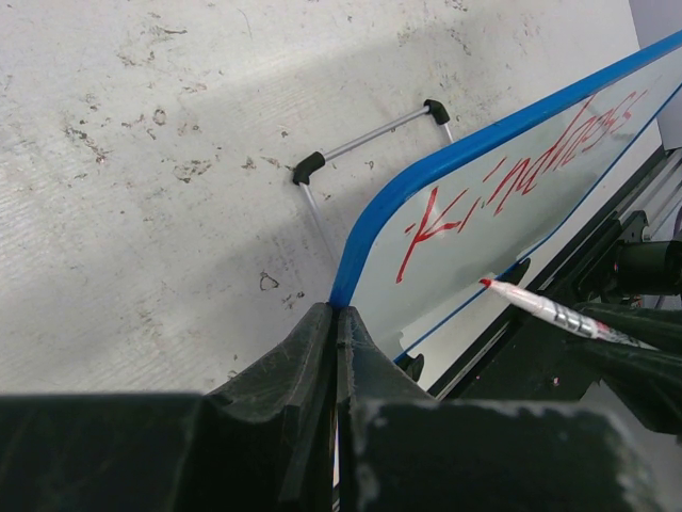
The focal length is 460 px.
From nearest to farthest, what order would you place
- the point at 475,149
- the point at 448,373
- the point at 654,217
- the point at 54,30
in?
the point at 475,149
the point at 54,30
the point at 448,373
the point at 654,217

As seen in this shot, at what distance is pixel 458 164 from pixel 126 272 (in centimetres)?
18.5

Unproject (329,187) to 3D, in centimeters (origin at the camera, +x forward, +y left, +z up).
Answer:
(31.4, 0.7, 4.6)

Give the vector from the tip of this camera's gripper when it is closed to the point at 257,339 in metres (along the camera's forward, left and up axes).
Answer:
(0.131, 0.049, -0.032)

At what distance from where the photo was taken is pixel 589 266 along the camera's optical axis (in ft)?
1.66

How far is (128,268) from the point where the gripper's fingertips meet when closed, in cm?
14.1

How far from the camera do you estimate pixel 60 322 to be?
22.1 centimetres

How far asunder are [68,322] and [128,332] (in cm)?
2.7

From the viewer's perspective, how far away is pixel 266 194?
0.29 metres

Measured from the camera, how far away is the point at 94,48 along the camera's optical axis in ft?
0.76

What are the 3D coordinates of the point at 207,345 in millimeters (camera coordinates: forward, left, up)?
(262, 76, -50)

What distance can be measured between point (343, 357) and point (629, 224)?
1.935 feet

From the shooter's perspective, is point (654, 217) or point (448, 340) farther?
point (654, 217)

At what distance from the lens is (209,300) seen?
10.37 inches

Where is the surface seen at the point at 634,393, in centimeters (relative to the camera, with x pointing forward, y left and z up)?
(24.2, -15.9, -7.4)

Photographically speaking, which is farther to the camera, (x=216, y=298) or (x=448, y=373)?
(x=448, y=373)

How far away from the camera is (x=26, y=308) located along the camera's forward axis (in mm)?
213

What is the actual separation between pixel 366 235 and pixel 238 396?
0.190 feet

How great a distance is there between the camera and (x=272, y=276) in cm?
28.7

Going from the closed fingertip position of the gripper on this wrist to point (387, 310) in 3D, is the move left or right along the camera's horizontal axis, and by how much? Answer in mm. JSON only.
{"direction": "right", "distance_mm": 21}

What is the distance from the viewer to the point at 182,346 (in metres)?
0.25

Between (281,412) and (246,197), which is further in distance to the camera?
(246,197)

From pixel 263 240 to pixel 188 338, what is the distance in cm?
7.2

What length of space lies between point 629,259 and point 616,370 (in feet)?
1.13

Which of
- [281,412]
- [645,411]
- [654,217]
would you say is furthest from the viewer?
[654,217]

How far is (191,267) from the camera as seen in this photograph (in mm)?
258

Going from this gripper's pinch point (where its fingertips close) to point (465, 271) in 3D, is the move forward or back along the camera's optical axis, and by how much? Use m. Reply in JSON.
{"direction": "forward", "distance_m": 0.090}
